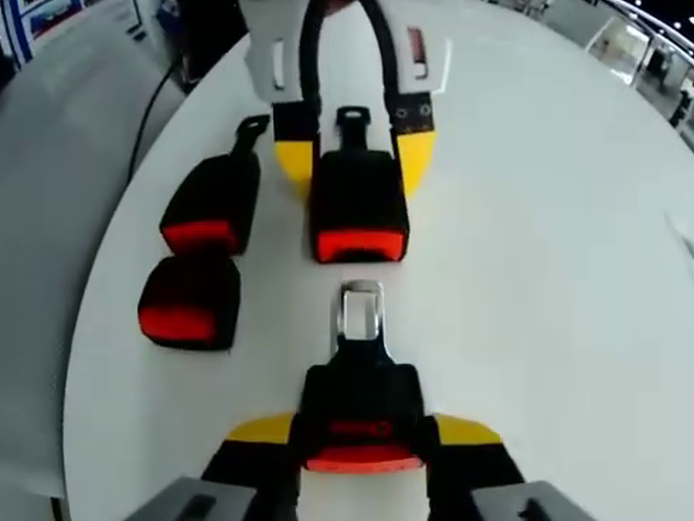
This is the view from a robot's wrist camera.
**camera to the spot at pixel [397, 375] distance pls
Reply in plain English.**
115 mm from the camera.

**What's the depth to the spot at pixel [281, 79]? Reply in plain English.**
Roughly 128 mm.

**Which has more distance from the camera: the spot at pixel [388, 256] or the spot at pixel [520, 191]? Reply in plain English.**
The spot at pixel [520, 191], by depth.

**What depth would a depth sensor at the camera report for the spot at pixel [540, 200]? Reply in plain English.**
194 mm.

